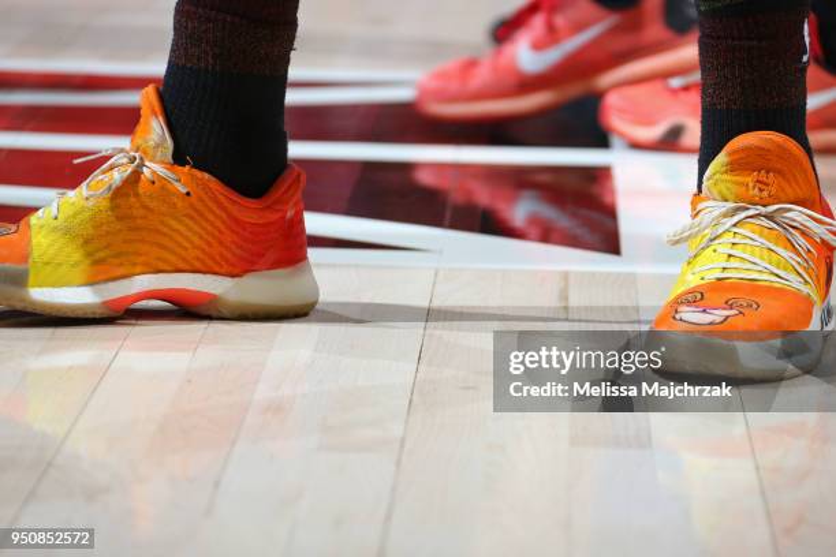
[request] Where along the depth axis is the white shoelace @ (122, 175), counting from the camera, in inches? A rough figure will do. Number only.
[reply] 66
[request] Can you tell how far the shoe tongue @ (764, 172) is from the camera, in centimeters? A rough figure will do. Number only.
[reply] 164
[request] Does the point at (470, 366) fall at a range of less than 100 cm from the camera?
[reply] nope
